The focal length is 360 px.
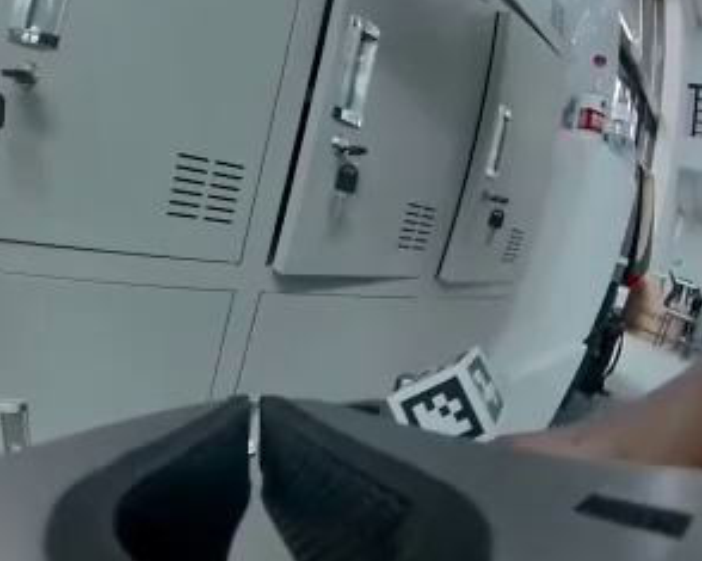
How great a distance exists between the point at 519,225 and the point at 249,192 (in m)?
0.551

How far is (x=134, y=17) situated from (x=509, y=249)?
696 millimetres

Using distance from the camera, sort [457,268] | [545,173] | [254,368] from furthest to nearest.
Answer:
[545,173] → [457,268] → [254,368]

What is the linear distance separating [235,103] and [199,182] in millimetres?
83

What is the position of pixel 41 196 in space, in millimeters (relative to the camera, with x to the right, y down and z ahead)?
(-251, -62, 218)

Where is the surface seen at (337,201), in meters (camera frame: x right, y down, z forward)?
(-0.012, -0.084, 0.385)

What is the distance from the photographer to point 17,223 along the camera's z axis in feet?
0.698

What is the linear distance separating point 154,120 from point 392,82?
266mm

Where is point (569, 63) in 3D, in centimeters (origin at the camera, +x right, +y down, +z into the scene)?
(48.6, -42.4, 65.7)

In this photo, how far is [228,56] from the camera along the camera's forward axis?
27.1cm

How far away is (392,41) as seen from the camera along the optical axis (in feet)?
1.171

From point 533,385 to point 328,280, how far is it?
27.22 inches

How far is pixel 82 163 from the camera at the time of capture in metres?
0.230

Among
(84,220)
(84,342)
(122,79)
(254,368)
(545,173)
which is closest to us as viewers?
(122,79)

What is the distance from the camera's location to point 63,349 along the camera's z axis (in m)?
0.277

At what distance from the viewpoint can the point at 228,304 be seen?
0.371 m

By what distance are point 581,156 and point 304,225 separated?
0.666 m

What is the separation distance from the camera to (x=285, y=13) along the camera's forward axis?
0.287 meters

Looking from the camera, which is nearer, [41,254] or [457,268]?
[41,254]

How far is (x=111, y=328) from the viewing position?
0.301 metres

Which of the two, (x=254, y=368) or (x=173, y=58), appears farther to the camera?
(x=254, y=368)

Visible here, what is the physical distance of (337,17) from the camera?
30.4 cm
